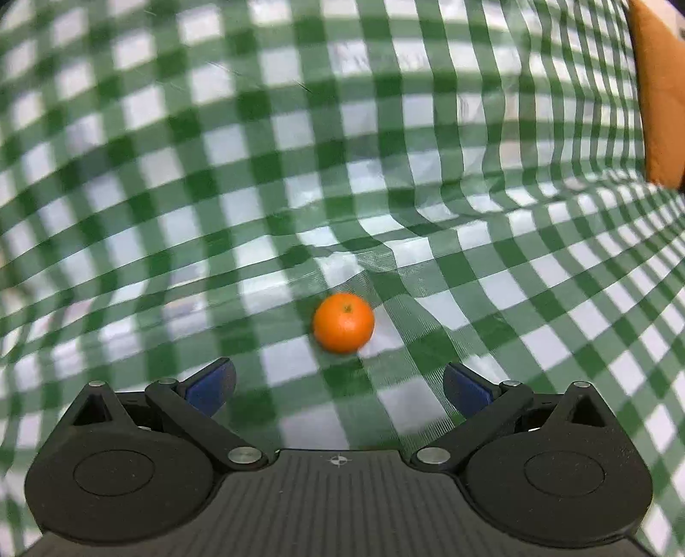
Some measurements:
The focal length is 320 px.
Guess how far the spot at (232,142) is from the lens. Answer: Looks like 0.244 metres.
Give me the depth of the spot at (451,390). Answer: The depth is 0.118 metres.
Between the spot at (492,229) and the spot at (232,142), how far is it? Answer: The distance is about 0.240 metres.
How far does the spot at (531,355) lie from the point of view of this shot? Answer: Approximately 0.186 metres.
